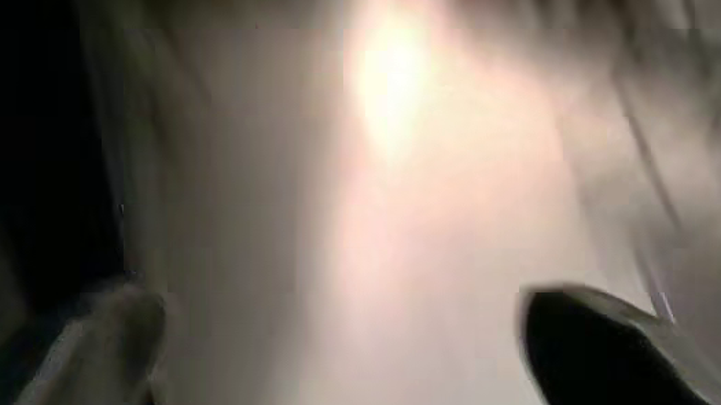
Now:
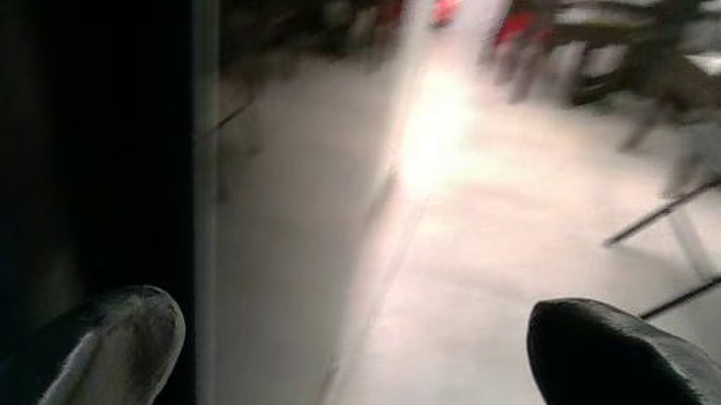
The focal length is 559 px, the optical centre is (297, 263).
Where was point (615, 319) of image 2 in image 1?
on the gripper
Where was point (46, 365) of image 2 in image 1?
on the gripper
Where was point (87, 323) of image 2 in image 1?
on the gripper
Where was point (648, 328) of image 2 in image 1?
on the gripper
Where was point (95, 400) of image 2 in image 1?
on the gripper
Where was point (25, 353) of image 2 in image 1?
on the gripper
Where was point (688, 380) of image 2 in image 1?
on the gripper
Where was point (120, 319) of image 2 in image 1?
on the gripper
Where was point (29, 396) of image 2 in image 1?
on the gripper
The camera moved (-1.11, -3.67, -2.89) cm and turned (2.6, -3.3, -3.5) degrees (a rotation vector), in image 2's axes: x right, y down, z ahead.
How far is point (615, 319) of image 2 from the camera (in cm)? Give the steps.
Match in image 1: it moves with the camera, so can't triangulate
Estimated depth ~ 8.4 cm
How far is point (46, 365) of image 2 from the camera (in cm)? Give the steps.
Match in image 1: it moves with the camera, so can't triangulate
Estimated depth ~ 6.8 cm
